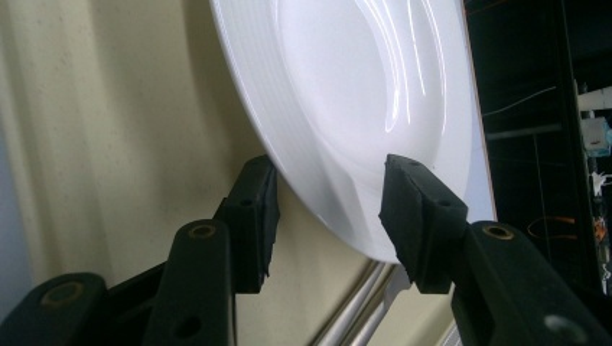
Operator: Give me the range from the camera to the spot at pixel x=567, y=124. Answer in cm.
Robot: about 91.4 cm
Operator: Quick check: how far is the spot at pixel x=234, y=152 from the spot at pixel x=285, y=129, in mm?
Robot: about 34 mm
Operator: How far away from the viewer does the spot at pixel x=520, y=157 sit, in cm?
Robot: about 145.2 cm
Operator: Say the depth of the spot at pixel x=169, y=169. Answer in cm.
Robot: about 10.3 cm
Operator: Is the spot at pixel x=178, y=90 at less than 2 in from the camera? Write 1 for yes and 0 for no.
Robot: 0
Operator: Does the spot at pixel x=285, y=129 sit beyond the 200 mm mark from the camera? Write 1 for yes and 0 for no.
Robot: 0
